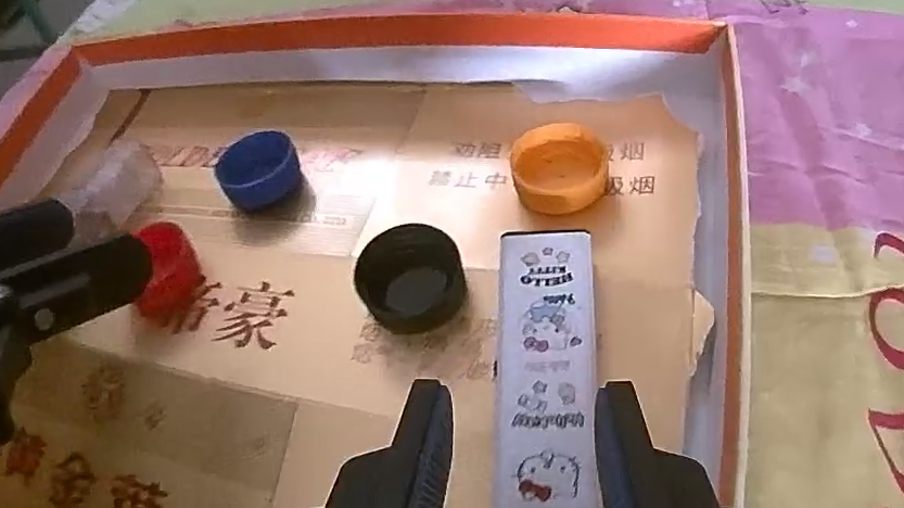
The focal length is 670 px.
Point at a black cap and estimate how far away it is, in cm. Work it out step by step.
Location: (411, 277)
Edges: (363, 303), (459, 255)
Apparent size = √((459 - 363)² + (303 - 255)²) = 107 px
True size ≈ 3.0 cm
Distance = focal length · true size / apparent size = 670 · 3.0 / 107 = 18.8 cm
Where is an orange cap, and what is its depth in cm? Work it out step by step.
Location: (560, 165)
Edges: (510, 171), (610, 168)
Apparent size = √((610 - 510)² + (171 - 168)²) = 100 px
True size ≈ 3.1 cm
Distance = focal length · true size / apparent size = 670 · 3.1 / 100 = 20.8 cm
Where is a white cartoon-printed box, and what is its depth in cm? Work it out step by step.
Location: (547, 375)
Edges: (495, 378), (596, 375)
Apparent size = √((596 - 495)² + (378 - 375)²) = 101 px
True size ≈ 2.4 cm
Distance = focal length · true size / apparent size = 670 · 2.4 / 101 = 15.9 cm
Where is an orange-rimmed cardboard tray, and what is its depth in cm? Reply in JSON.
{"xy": [731, 244], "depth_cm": 16.7}
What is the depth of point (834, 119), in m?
0.226
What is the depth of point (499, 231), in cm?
20.2
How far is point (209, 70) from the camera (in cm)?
26.6
